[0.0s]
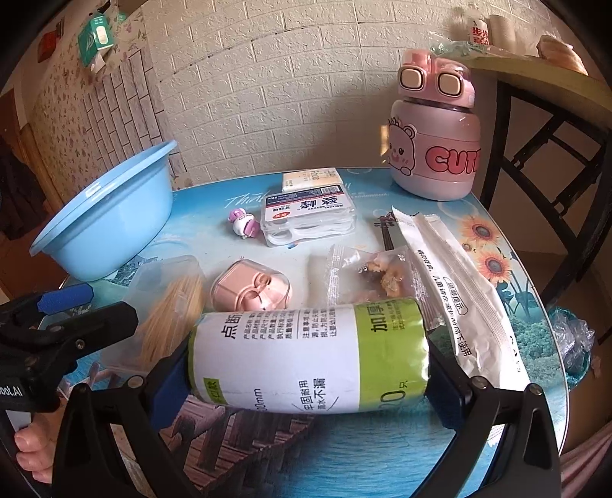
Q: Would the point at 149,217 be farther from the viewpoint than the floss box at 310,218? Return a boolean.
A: true
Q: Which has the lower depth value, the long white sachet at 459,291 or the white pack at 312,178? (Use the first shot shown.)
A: the long white sachet
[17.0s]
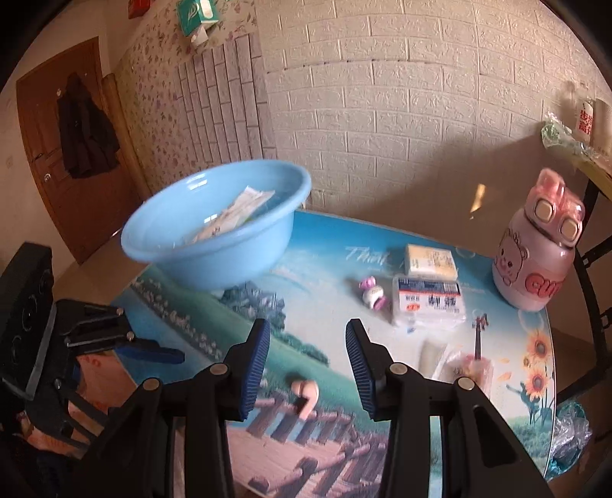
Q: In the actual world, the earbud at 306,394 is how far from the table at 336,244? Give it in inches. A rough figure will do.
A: 8 inches
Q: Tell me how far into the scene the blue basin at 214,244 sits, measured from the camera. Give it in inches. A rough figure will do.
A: 7 inches
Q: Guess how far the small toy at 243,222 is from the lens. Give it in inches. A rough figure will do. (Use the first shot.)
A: 8 inches
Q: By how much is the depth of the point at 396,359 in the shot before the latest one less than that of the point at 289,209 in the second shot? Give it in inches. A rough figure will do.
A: 6 inches
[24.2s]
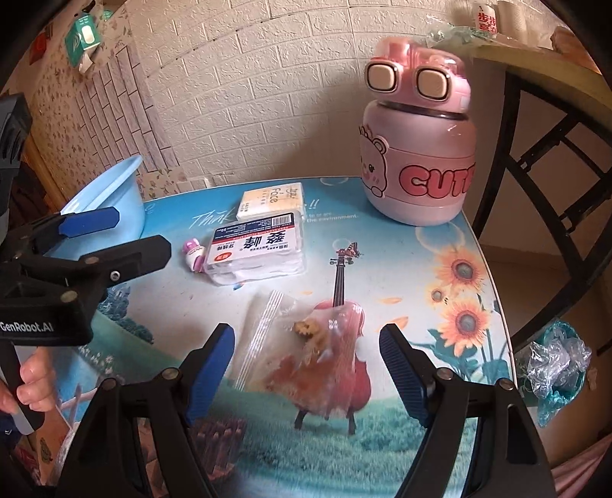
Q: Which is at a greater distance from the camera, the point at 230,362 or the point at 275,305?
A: the point at 275,305
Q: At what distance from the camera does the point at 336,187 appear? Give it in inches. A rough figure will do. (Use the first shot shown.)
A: 8 inches
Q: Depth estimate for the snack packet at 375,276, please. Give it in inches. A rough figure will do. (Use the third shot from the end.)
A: 6 inches
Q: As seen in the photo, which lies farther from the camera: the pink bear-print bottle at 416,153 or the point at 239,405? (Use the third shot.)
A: the pink bear-print bottle at 416,153
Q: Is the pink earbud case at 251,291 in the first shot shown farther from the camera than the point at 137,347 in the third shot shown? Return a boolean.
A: false
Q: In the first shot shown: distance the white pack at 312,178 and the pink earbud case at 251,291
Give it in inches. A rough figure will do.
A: 6 inches
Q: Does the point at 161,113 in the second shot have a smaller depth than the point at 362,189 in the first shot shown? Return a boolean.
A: false
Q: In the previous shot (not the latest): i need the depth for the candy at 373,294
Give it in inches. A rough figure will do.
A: 9 inches
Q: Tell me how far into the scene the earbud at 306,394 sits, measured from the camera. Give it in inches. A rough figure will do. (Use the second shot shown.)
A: 6 inches
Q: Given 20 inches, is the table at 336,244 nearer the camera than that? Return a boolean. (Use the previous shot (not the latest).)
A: true
